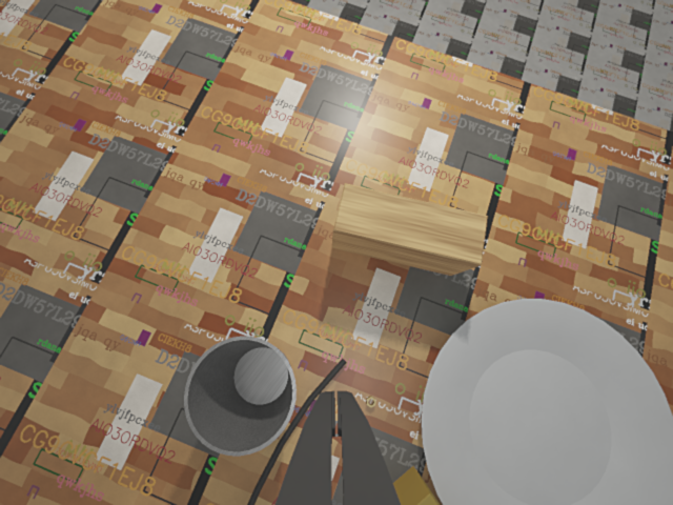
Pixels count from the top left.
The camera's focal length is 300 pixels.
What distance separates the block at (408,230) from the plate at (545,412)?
25.4 centimeters
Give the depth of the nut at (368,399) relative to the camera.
31.9 centimeters
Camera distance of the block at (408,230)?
28.9 centimeters
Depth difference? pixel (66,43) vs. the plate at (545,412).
8.6 centimeters
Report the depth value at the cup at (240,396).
31.6 centimeters
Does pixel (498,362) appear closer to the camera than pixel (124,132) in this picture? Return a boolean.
true
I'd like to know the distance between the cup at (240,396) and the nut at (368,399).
13.7 centimeters
